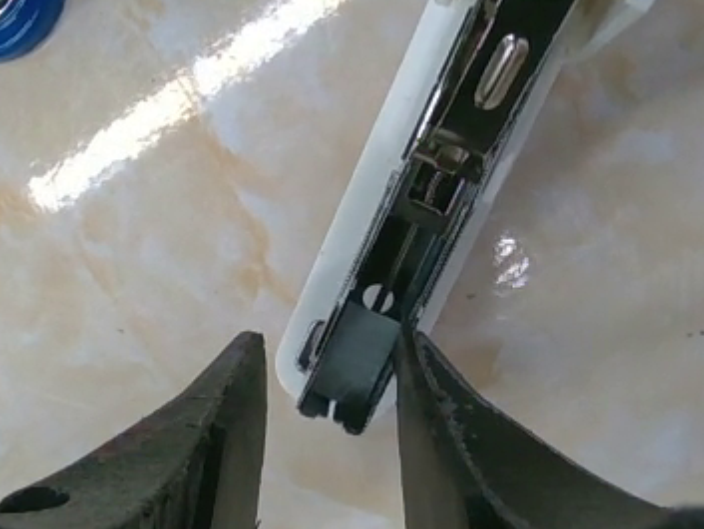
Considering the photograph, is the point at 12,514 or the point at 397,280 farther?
the point at 397,280

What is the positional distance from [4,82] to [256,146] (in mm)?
59

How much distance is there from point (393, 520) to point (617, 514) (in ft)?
0.448

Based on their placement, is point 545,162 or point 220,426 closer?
point 220,426

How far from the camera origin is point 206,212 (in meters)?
0.179

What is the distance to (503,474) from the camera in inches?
3.27

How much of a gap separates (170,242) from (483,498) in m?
0.123

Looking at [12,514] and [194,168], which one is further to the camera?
[194,168]

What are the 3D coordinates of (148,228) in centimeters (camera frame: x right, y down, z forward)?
(-4.7, -0.8, 18.1)

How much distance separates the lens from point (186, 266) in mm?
183

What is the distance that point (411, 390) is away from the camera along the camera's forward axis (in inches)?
4.70

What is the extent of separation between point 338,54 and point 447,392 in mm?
86

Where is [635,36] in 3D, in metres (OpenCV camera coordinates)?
(0.059, -0.047, 0.161)

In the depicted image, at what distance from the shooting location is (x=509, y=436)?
0.095m

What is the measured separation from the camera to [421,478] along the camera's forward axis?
107 mm

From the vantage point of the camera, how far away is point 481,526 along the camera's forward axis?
67 millimetres

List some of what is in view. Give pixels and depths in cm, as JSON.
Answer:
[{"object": "white stapler", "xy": [493, 94], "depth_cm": 13.3}]

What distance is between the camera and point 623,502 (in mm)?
74
